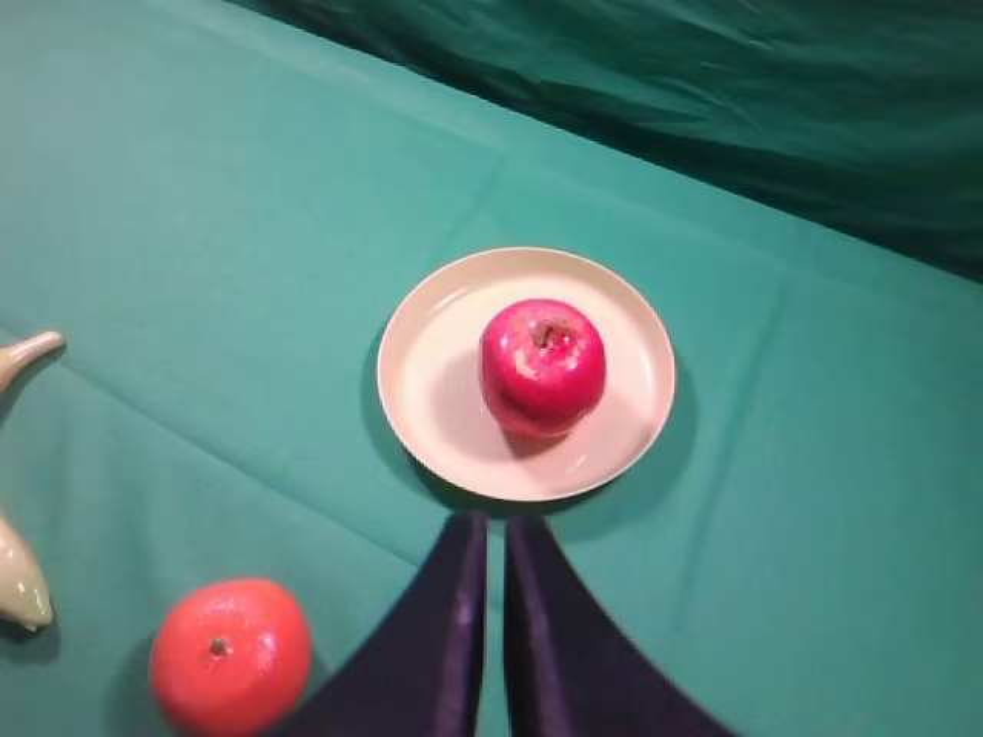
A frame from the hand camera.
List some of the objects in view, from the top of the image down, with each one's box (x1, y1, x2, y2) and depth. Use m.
1. white plate: [378, 247, 676, 502]; 0.479 m
2. red apple: [479, 299, 607, 438]; 0.412 m
3. red apple: [149, 579, 312, 737]; 0.350 m

